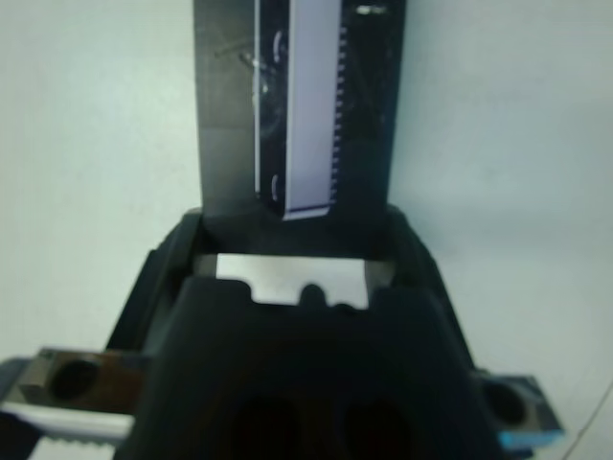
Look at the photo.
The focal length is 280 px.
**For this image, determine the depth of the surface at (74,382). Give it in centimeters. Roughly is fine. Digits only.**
5

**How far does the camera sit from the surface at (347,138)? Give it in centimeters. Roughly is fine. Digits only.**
8

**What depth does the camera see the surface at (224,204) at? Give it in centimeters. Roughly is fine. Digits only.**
9

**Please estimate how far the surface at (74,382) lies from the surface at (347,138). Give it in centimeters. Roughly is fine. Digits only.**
9

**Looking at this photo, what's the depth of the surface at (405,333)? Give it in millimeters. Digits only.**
51

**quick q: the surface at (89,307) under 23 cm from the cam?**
Yes.

